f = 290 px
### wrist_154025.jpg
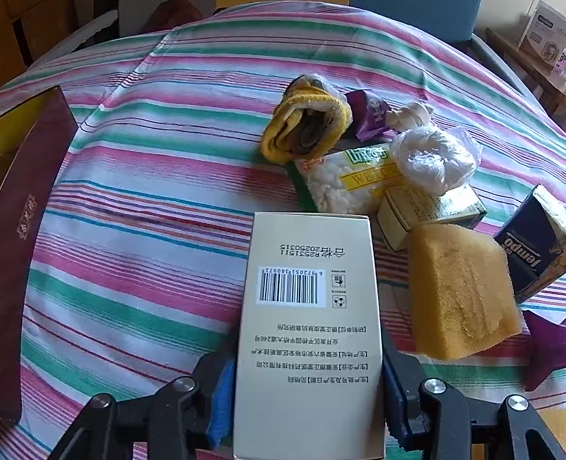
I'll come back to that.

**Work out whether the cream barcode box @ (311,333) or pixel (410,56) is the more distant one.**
pixel (410,56)

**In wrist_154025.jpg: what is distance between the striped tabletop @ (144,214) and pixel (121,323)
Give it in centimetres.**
7.3

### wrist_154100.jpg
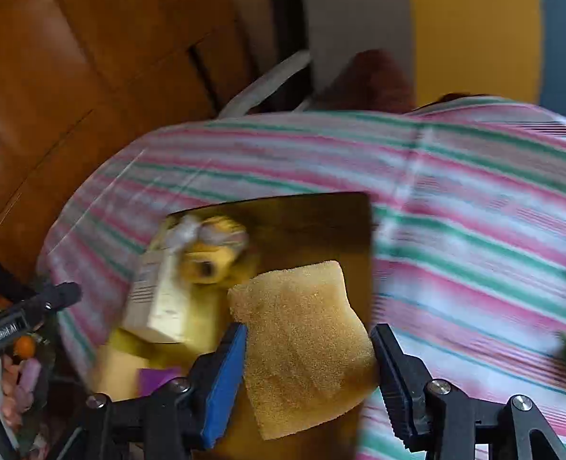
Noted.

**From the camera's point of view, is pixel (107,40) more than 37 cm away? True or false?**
True.

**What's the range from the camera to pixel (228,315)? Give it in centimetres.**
30.7

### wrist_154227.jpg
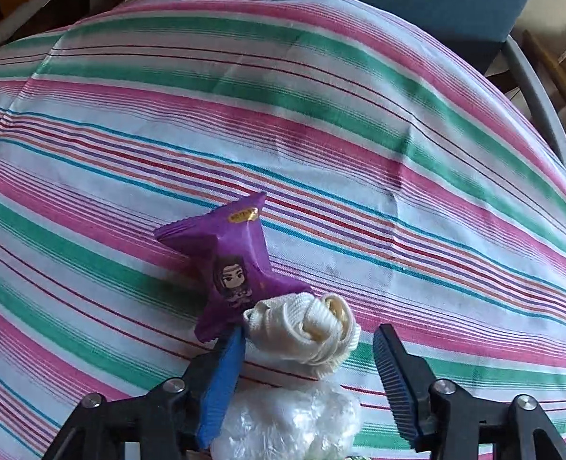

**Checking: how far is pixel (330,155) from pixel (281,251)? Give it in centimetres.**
6.9

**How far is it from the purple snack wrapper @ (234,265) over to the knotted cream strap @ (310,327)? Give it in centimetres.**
3.8

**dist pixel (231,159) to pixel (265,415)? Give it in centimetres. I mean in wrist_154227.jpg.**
13.7

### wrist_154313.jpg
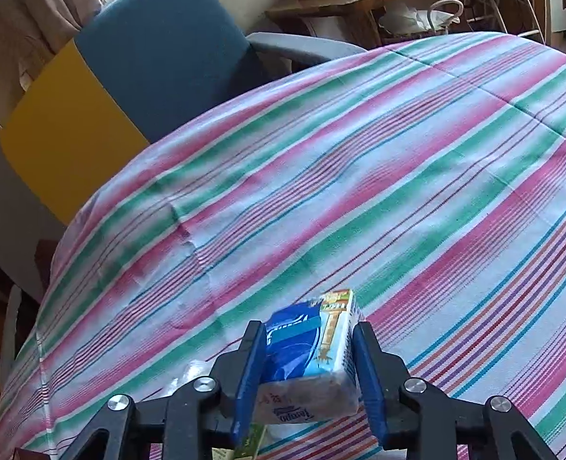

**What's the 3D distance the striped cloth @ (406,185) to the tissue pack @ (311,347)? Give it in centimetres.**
15.1

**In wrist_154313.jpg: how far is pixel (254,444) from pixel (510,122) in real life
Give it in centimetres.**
32.0

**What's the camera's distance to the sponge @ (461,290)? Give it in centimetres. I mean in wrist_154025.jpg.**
12.3

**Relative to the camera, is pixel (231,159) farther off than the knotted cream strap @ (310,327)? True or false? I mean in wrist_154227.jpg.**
True.

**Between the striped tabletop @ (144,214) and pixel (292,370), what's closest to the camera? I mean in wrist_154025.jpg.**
pixel (292,370)

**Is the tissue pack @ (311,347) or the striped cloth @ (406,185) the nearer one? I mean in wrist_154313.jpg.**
tissue pack

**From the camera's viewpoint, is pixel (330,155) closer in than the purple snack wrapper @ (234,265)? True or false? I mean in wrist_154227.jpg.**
False.

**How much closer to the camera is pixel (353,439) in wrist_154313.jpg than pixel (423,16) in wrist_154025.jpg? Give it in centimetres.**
46.3

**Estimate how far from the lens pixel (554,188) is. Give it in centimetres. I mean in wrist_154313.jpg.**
14.3

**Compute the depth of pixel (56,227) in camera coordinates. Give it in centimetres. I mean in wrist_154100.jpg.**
67.7

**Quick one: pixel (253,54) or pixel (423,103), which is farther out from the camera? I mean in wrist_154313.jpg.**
pixel (253,54)

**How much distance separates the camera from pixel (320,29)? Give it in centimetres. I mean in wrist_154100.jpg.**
82.1

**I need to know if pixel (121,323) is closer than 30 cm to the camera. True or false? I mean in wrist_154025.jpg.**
True.

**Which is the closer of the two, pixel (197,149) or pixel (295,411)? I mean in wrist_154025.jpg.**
pixel (295,411)

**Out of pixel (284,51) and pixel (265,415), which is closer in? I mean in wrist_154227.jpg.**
pixel (265,415)

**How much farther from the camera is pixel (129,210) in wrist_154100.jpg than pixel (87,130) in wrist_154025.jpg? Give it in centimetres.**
30.8

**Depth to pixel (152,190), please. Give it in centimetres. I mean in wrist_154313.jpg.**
30.0

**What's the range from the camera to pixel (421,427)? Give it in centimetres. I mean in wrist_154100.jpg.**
5.6

